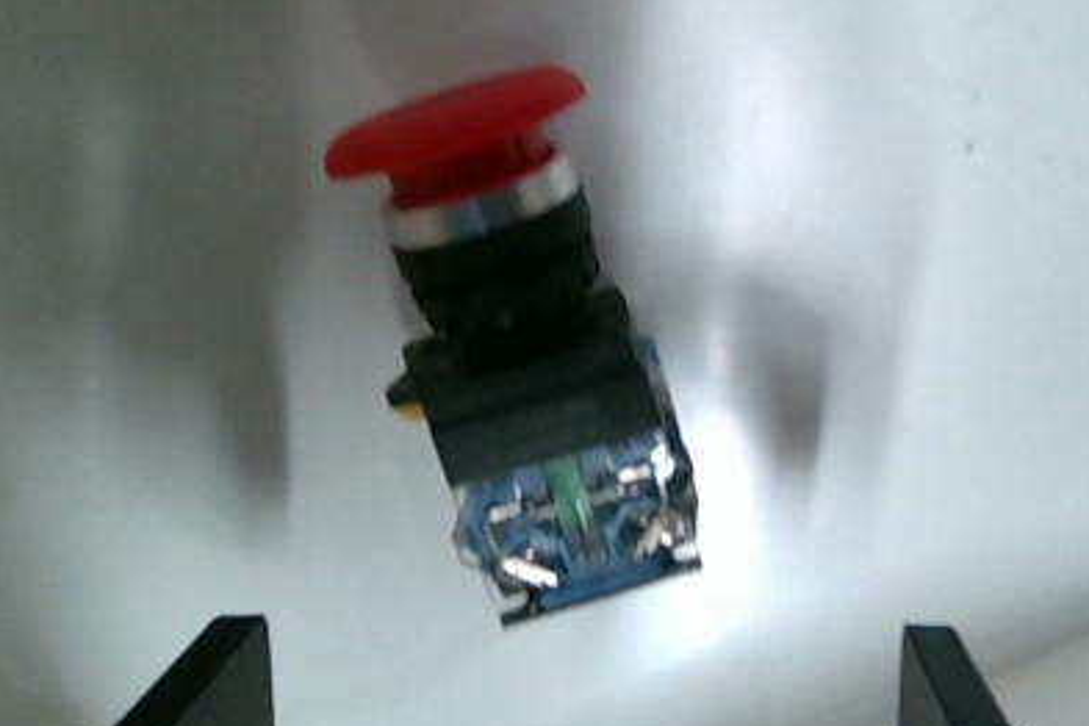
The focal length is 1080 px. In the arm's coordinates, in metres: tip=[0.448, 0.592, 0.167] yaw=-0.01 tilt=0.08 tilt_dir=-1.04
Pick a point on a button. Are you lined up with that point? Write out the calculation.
Button: pixel (516, 342)
Going straight down, the gripper lands at: (597, 559)
Offset right in the picture ≈ -0.009 m
Offset up in the picture ≈ 0.050 m
Picture right, in the arm's axes = (cos(yaw), sin(yaw)) = (cos(-0.01), sin(-0.01)) = (1.000, -0.010)
Picture up, in the arm's axes = (-sin(yaw), cos(yaw)) = (0.010, 1.000)
Move = offset right × picture right + offset up × picture up = -0.009 × (1.000, -0.010) + 0.050 × (0.010, 1.000) = (-0.008, 0.050) m
New position = tip + move = (0.448, 0.592) + (-0.008, 0.050) = (0.440, 0.642) m
Length of the move = √((-0.008)² + 0.050²) = 0.051 m
Lined up (within 0.02 m)? 0.051 ≥ 0.02, so no
